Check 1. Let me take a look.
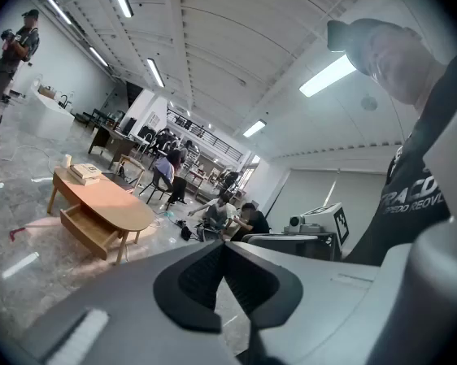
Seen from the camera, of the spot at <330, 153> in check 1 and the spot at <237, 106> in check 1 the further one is the spot at <237, 106> in check 1.
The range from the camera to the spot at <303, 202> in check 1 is 2.83 metres.
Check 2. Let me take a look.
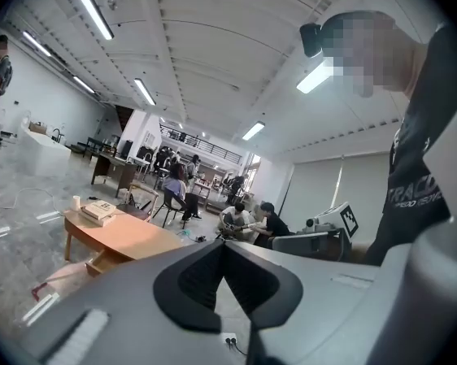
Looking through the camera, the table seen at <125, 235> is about 0.69 metres away.
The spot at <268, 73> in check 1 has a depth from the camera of 1.57 metres.
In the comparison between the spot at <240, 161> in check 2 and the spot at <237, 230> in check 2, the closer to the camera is the spot at <237, 230> in check 2.
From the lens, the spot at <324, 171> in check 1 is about 2.66 metres away.
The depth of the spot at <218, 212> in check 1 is 2.61 metres.
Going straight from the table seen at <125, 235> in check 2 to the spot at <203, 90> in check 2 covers 3.10 metres.
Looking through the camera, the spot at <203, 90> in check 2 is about 2.44 metres away.
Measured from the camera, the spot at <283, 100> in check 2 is 1.98 metres away.
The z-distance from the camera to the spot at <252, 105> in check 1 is 2.62 metres.
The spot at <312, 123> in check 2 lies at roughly 2.21 metres from the camera.
